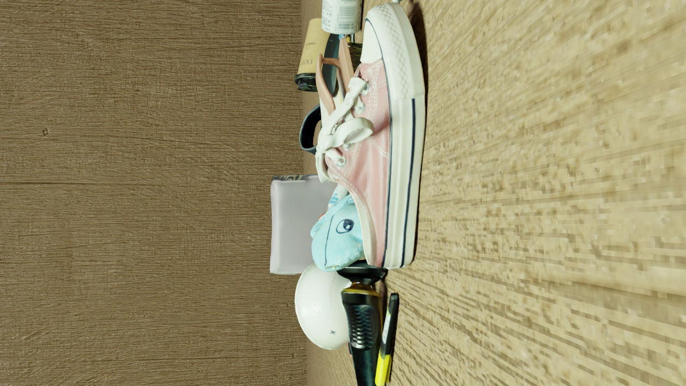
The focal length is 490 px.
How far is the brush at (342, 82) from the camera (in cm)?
62.3
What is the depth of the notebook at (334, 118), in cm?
83.8
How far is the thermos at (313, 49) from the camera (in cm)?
98.7
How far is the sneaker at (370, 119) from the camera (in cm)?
44.5
